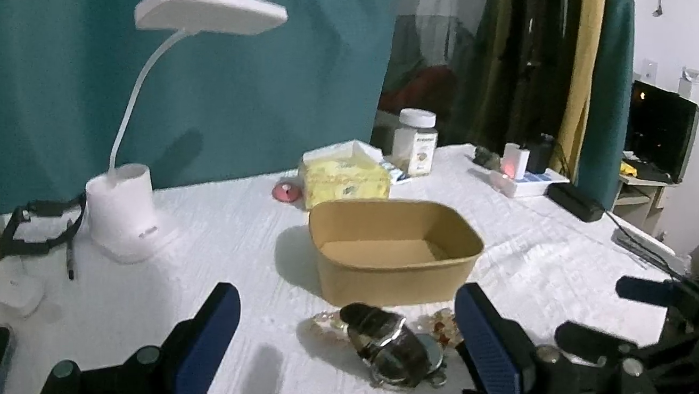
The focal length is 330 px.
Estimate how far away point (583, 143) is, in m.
0.965
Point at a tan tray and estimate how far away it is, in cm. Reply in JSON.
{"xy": [383, 252], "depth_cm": 36.3}
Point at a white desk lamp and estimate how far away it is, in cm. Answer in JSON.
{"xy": [126, 226], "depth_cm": 31.4}
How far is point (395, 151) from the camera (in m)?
0.602
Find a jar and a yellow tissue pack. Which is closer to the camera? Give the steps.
Jar: pixel (416, 137), depth ≈ 55.2 cm
Yellow tissue pack: pixel (342, 170), depth ≈ 44.8 cm
Comparison: 44.8 < 55.2
Closer to the camera: yellow tissue pack
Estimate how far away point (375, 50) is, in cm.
49.0
